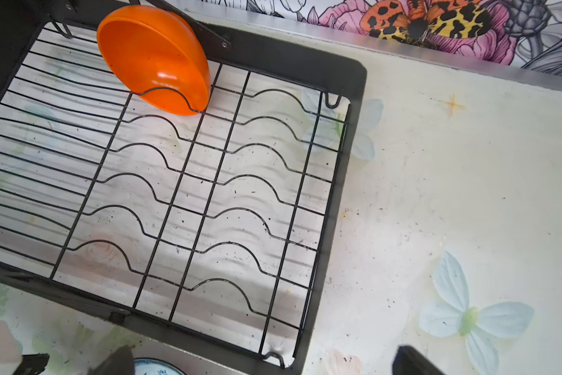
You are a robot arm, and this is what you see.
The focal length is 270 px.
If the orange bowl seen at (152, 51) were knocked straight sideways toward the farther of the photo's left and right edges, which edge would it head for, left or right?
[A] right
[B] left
[A] right

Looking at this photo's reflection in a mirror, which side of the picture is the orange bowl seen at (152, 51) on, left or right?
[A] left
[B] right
[B] right

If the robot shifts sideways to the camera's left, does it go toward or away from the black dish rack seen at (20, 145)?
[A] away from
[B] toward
[B] toward

